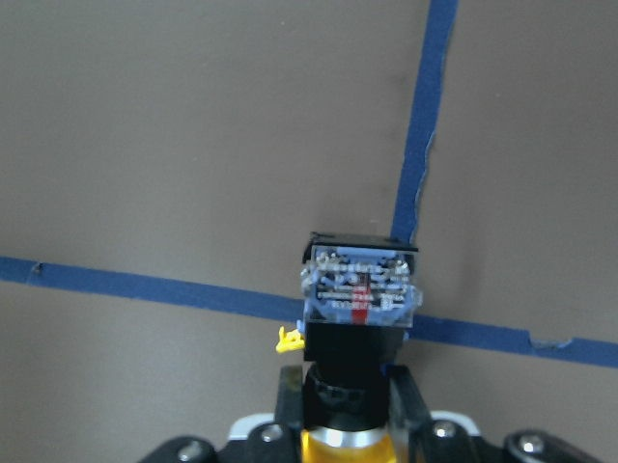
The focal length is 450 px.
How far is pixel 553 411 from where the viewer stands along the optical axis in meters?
0.17

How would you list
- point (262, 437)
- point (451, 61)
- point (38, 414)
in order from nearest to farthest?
1. point (262, 437)
2. point (451, 61)
3. point (38, 414)

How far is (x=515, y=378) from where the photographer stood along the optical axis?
6.82 inches

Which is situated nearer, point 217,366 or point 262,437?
point 262,437

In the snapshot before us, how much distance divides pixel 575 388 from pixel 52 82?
0.759 ft

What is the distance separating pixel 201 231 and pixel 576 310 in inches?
5.74

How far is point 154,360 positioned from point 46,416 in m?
0.05

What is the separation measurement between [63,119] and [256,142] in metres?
0.07

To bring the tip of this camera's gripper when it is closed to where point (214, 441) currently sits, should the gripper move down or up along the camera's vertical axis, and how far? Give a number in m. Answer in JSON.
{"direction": "down", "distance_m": 0.026}

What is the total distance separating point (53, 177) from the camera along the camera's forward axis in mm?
172

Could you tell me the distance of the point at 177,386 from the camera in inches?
7.04

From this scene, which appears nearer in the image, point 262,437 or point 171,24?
point 262,437

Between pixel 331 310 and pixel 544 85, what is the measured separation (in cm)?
11.2

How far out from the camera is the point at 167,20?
16.4cm

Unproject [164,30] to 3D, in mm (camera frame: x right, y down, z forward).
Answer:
(-53, -74, 164)

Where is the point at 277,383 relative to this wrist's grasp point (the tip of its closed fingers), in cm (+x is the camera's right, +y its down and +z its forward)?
(-2.5, 0.2, 1.7)

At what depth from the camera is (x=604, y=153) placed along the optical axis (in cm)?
16.3

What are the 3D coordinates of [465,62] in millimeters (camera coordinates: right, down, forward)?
(56, -62, 161)

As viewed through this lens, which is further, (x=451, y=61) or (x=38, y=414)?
(x=38, y=414)

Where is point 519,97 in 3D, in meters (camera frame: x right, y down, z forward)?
(0.076, -0.049, 0.162)

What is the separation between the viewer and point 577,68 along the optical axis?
160 millimetres

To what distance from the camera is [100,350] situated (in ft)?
0.59

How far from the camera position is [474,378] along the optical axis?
0.17 metres

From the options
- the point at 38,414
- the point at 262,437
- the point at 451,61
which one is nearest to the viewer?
the point at 262,437

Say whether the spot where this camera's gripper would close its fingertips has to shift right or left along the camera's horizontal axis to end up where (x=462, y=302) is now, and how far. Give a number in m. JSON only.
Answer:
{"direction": "right", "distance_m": 0.046}

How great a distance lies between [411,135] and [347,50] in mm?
39

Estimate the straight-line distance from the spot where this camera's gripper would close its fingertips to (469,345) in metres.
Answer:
0.05
